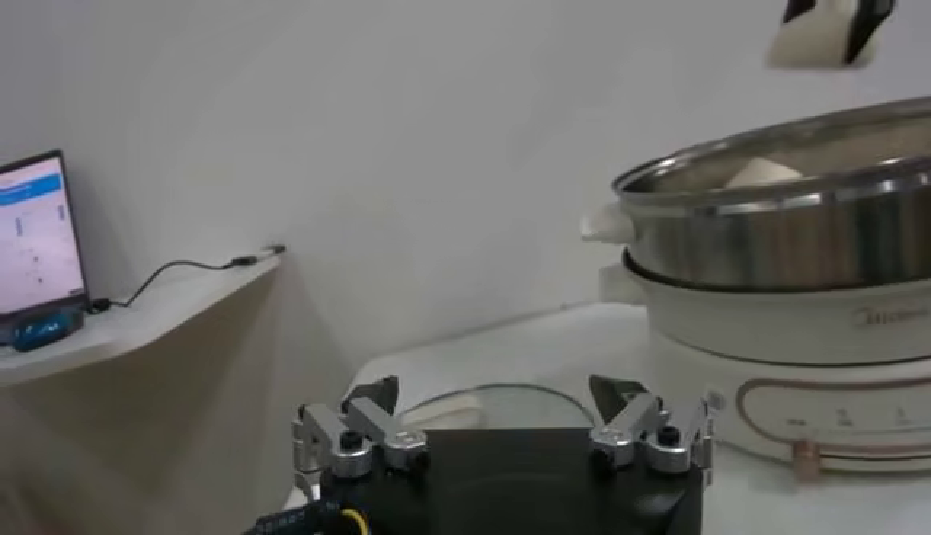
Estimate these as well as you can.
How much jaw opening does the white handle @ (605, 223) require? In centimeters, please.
Around 4.4 centimeters, I'd say.
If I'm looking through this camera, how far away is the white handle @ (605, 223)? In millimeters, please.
Roughly 417 millimeters from the viewpoint.
